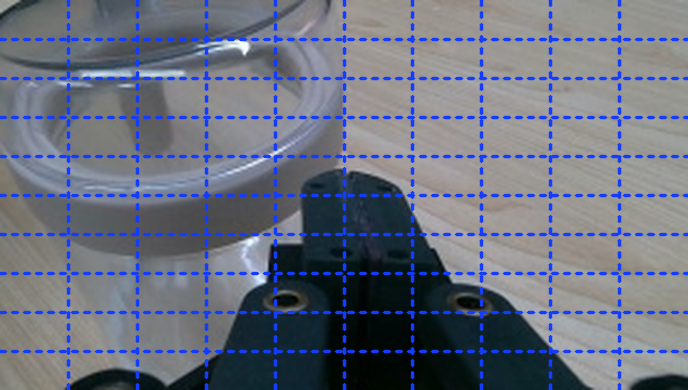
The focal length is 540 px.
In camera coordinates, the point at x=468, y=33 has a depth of 13.0 inches.
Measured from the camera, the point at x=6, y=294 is 7.4 inches away.
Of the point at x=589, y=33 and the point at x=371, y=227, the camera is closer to the point at x=371, y=227.
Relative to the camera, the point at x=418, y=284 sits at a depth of 3.1 inches.
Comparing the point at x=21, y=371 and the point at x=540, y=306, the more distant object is the point at x=540, y=306.
